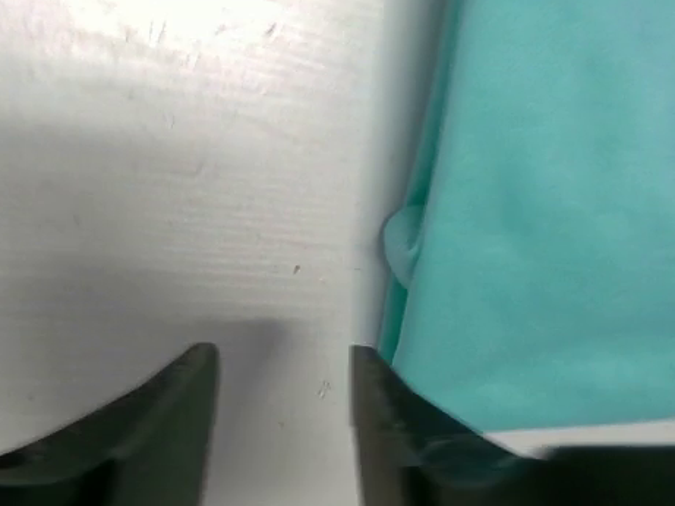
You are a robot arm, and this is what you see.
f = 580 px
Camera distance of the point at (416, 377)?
18.4 centimetres
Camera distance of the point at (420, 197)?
18.3 centimetres
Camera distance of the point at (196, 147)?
16.4 centimetres
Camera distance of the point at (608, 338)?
19.7 centimetres
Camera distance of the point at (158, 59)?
15.4 centimetres
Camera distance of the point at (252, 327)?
18.3 centimetres
